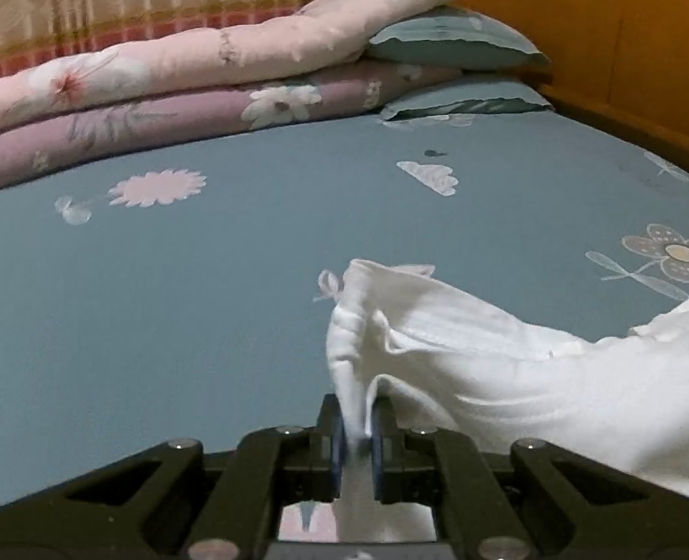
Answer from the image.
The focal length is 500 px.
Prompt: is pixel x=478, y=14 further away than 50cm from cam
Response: Yes.

